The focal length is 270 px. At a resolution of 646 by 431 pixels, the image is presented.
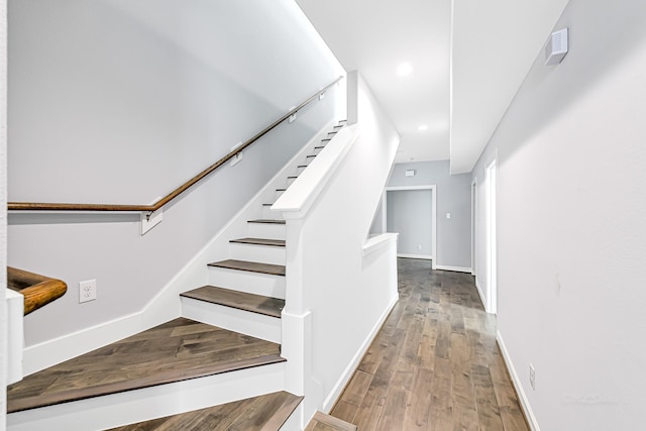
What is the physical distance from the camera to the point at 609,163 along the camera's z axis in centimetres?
89

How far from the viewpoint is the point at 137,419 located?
3.80ft

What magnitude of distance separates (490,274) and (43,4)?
442 cm

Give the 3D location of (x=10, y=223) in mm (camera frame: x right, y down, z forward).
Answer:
(-1380, 36, 1200)

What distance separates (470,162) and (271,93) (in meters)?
3.70

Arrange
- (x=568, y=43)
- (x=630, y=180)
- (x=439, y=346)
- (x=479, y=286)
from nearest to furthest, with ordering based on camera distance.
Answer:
(x=630, y=180) < (x=568, y=43) < (x=439, y=346) < (x=479, y=286)

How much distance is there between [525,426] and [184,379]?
192cm

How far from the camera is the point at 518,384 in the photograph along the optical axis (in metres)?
1.86

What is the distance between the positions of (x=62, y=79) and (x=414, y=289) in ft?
15.3

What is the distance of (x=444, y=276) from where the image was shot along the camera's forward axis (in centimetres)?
550

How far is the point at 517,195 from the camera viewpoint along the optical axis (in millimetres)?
1973

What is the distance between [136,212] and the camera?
1.65 m

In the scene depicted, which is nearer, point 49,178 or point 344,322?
point 49,178

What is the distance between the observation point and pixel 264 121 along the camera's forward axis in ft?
9.00

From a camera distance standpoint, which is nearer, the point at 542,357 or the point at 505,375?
the point at 542,357

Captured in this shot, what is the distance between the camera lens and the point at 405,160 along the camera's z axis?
20.8 feet

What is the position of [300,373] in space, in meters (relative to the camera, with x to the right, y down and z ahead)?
(-0.11, 0.78, 1.34)

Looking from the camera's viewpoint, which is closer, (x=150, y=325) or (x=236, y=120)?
(x=150, y=325)

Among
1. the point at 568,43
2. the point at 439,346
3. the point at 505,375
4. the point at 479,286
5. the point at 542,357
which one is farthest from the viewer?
the point at 479,286

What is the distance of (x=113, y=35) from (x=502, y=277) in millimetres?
3392

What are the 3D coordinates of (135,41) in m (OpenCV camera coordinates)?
(-1.12, -1.04, 1.63)

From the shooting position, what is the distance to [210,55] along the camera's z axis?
2129mm

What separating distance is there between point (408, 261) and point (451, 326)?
4066 mm
